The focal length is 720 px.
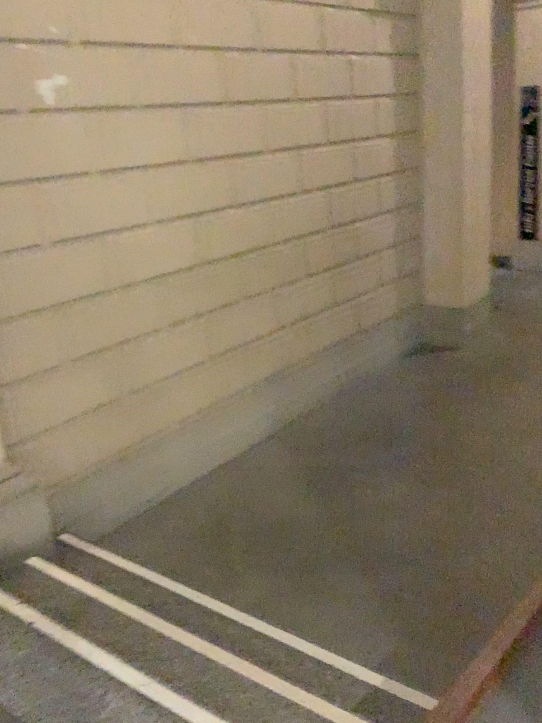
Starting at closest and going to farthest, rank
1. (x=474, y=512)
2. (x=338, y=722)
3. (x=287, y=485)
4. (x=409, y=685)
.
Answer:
1. (x=338, y=722)
2. (x=409, y=685)
3. (x=474, y=512)
4. (x=287, y=485)

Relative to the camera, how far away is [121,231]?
11.5 feet

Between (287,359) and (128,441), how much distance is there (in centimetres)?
146

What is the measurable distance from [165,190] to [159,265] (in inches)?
15.4

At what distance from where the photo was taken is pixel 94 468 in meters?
3.62

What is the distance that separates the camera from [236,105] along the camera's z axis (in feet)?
13.4

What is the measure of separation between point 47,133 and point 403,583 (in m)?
2.45

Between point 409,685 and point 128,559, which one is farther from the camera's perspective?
point 128,559

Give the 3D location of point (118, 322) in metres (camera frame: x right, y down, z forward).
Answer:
(-0.77, -0.20, 3.60)

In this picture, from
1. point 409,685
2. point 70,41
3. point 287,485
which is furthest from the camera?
point 287,485

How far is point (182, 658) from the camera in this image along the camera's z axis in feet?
7.68

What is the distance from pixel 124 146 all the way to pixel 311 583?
2.20m

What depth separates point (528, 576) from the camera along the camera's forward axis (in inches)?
121

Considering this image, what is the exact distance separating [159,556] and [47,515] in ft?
1.77

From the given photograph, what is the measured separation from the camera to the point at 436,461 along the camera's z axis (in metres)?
4.06

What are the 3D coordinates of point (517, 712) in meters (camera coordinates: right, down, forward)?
(0.64, 0.91, 1.95)

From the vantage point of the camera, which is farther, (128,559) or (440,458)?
(440,458)

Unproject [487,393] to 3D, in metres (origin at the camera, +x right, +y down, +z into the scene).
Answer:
(1.46, 0.22, 4.91)

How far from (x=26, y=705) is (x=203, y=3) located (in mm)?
3353

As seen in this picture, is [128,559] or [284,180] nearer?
[128,559]

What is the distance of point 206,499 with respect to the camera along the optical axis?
387cm

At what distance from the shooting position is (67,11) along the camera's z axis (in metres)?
3.06

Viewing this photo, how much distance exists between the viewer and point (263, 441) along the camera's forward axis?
4.47 m
